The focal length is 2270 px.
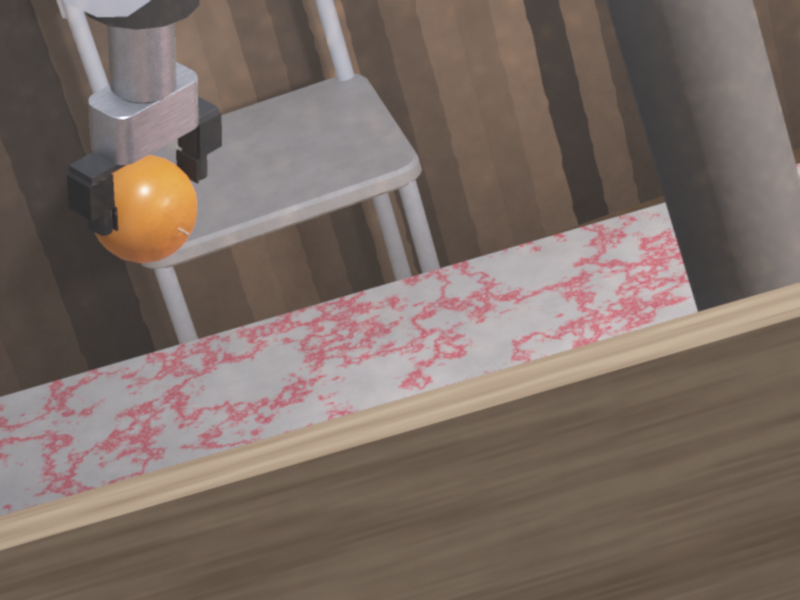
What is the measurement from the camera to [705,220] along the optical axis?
137.3cm

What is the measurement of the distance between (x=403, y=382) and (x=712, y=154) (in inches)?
22.50

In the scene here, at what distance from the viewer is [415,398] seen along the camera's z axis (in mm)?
727

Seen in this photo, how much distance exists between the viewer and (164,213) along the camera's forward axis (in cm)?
161.0

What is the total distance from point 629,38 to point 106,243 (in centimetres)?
46.7

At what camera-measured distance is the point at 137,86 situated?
1.548m

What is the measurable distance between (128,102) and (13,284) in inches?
90.95

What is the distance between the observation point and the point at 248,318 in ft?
12.972

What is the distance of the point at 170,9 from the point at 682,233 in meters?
0.373

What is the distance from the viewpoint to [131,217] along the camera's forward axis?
160.5cm

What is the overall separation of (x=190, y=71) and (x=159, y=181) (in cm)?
8.2

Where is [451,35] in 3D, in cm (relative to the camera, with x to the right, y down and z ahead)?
(8.7, -44.5, 381.6)

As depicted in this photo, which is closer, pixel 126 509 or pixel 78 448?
pixel 126 509

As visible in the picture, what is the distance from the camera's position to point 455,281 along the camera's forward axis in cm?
199.2

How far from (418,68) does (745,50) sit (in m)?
2.516

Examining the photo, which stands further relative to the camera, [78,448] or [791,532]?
[78,448]

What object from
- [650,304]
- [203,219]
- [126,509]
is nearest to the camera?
[126,509]

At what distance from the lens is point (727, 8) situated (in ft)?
4.307

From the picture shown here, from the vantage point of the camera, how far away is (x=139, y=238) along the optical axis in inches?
63.44

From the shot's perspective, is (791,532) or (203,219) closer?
(791,532)

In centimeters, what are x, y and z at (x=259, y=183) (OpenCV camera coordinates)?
(-21.1, -17.5, 341.2)

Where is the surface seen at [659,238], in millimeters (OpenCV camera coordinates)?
(225, -53, 1967)

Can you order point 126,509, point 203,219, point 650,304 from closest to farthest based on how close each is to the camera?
point 126,509 → point 650,304 → point 203,219
